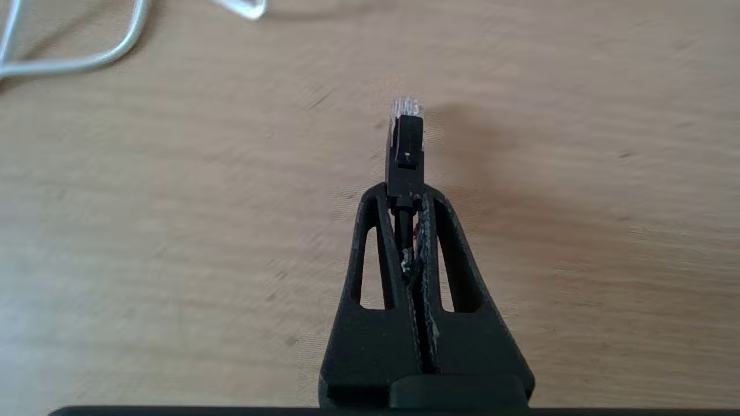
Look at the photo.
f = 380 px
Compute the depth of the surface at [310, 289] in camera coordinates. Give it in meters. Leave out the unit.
0.141

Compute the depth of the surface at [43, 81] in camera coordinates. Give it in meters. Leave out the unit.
0.145

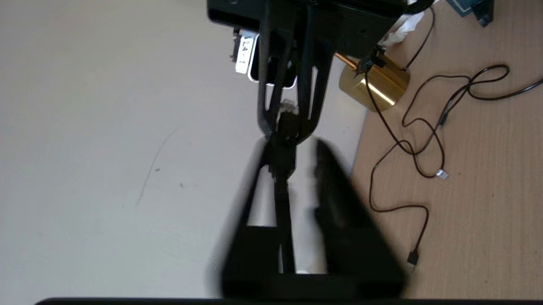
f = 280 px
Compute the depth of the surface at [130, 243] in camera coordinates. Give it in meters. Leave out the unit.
0.436

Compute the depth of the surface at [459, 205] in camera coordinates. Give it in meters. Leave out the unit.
0.413

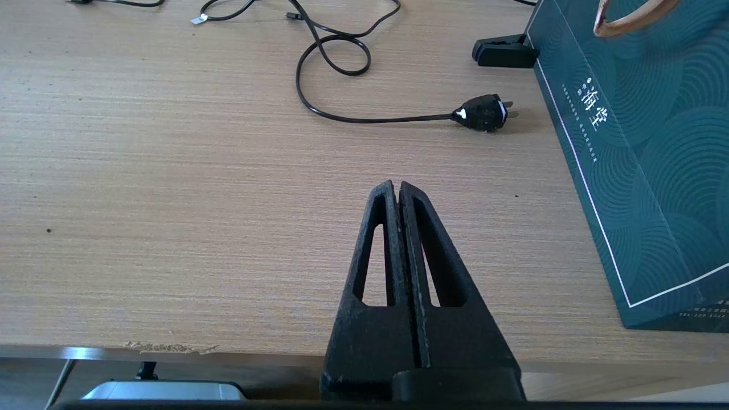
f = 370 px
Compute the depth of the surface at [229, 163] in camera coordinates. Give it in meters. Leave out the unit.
0.316

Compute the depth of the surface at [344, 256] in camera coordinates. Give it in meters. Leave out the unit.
0.277

